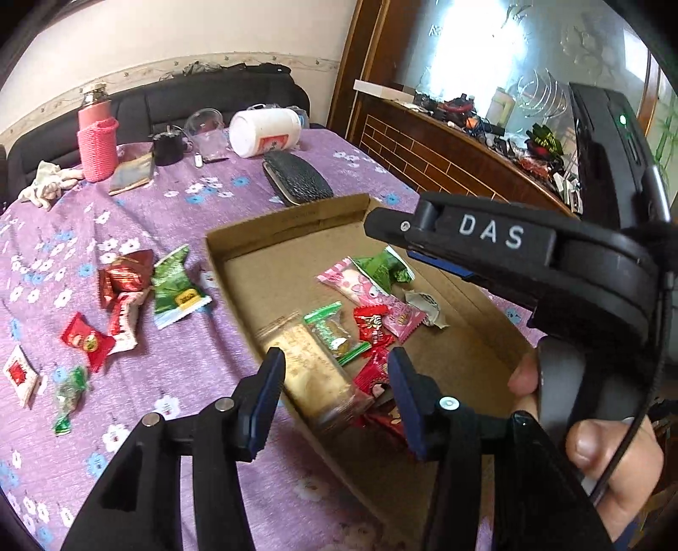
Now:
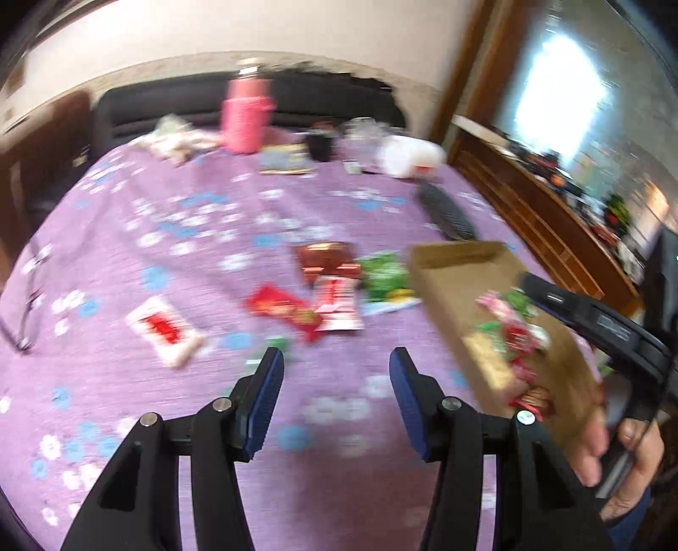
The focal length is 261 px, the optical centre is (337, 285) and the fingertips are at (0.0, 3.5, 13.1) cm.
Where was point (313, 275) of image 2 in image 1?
[107, 296]
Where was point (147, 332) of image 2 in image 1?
[13, 380]
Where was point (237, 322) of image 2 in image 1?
[58, 358]
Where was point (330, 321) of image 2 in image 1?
[115, 343]
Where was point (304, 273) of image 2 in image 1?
[102, 296]
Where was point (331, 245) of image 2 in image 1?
[123, 260]
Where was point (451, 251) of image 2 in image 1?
[273, 224]
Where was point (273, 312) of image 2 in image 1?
[74, 344]
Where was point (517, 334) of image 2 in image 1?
[374, 314]
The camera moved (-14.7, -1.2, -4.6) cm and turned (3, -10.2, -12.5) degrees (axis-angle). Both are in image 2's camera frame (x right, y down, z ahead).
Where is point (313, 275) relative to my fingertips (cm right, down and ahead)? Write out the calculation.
Match in image 1: (107, 296)
Lens distortion: too large to triangulate
Depth ≈ 24.3 cm
Right of the camera = (x - centre x) · depth / focal length = (313 - 337) · 24.3 / 261 = -2.2 cm
Down from the camera = (y - centre y) · depth / focal length = (275 - 285) · 24.3 / 261 = -0.9 cm
From the fingertips = (right, down, depth) - fingertips = (-2.2, -0.9, 24.3) - (0.0, 3.5, 13.1) = (-2.2, -4.4, 11.2) cm
Between the fingers? no
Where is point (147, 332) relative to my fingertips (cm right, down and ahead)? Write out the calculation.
Match in image 1: (13, 380)
Lens distortion: too large to triangulate
Depth ≈ 17.6 cm
Right of the camera ≈ -16.1 cm
Down from the camera ≈ 4.0 cm
From the fingertips = (right, down, depth) - fingertips = (-16.1, 4.0, 17.6) - (0.0, 3.5, 13.1) = (-16.1, 0.5, 4.5) cm
Between the fingers? no
